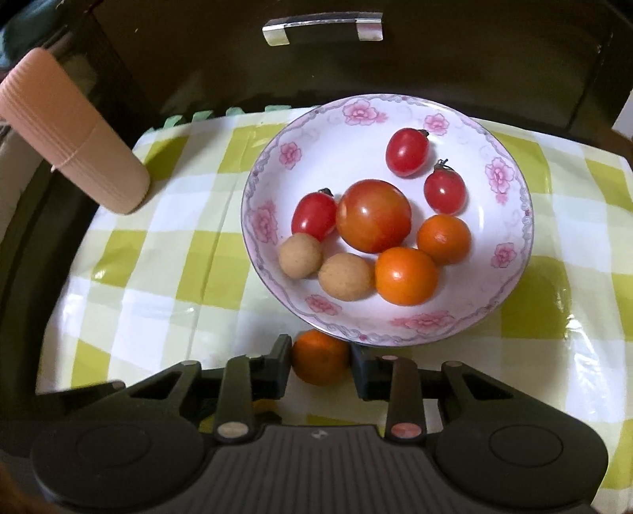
I need to know if the surface at (284, 282) is closer than 20 centimeters to the camera.
A. No
B. Yes
B

For this image, determine the depth of the big tomato near (373, 215).
A. 21.2 centimeters
B. 14.7 centimeters
B

depth of the surface at (405, 314)
A. 8.8 centimeters
B. 27.6 centimeters
C. 15.6 centimeters
D. 5.0 centimeters
C

Estimate the camera's range to the white floral plate near (316, 150).
A. 6.1 centimeters
B. 11.2 centimeters
C. 20.6 centimeters
D. 3.3 centimeters
C

How far into the scene is the metal handle near (323, 28), counting from the camera?
A. 15.8 centimeters
B. 5.9 centimeters
C. 25.7 centimeters
D. 9.7 centimeters
A

Need the closer of the surface at (230, 465) and the surface at (139, 171) to the camera.
A. the surface at (139, 171)
B. the surface at (230, 465)
B

Find the real distance, not the image one, between the metal handle near (323, 28) and the big tomato near (373, 215).
A. 15.0 centimeters
B. 31.3 centimeters
C. 7.2 centimeters
A

